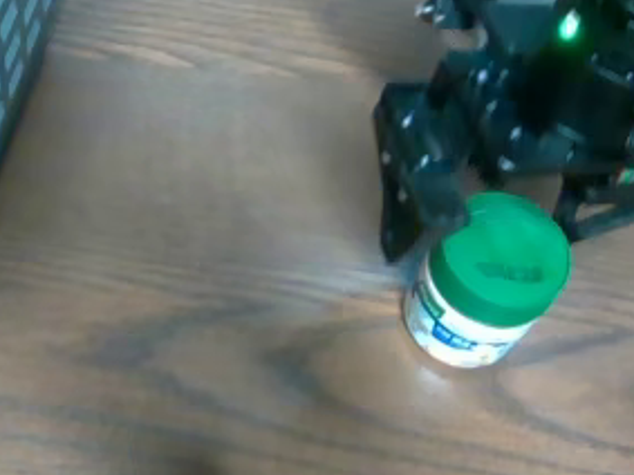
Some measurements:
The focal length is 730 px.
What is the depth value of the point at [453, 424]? 40 cm
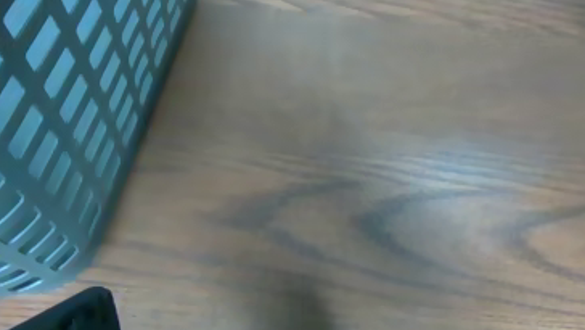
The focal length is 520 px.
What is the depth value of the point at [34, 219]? 29 cm
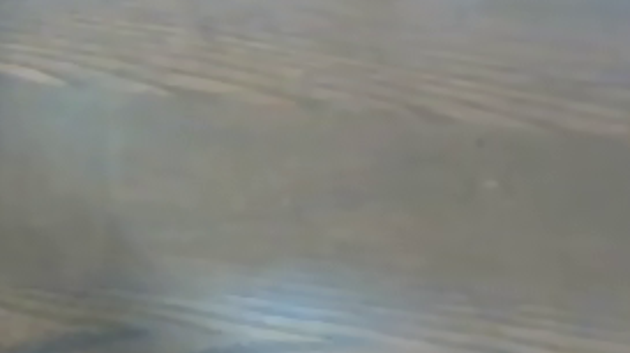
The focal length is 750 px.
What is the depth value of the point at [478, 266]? 50 cm
